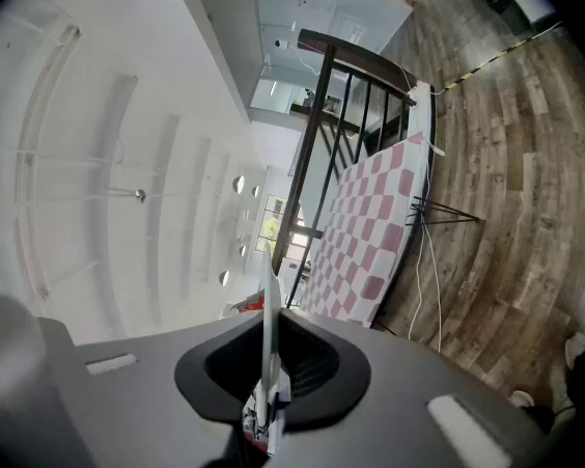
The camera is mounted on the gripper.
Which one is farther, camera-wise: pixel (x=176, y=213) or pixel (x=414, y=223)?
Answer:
As for pixel (x=176, y=213) and pixel (x=414, y=223), the farther away is pixel (x=176, y=213).
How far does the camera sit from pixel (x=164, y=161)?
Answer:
Pixel (x=164, y=161) has a depth from the camera of 2.46 metres.
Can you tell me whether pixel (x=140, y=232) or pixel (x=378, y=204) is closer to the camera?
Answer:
Of pixel (x=140, y=232) and pixel (x=378, y=204), the shallower in depth is pixel (x=378, y=204).
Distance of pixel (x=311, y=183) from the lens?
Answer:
Pixel (x=311, y=183) lies at roughly 2.48 metres from the camera.
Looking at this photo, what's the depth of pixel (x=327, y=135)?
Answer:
Measured from the camera, pixel (x=327, y=135) is 2.38 metres away.
